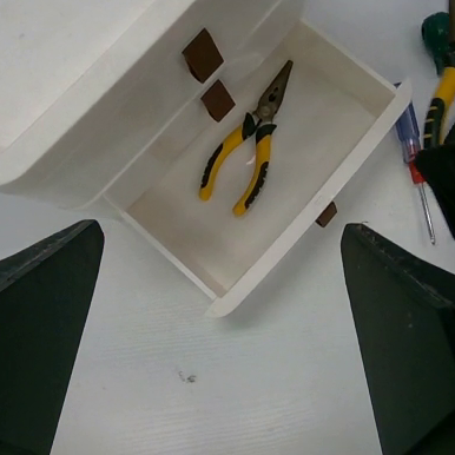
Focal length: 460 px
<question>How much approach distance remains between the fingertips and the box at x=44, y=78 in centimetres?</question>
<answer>11 cm</answer>
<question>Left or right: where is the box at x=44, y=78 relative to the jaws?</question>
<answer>left</answer>
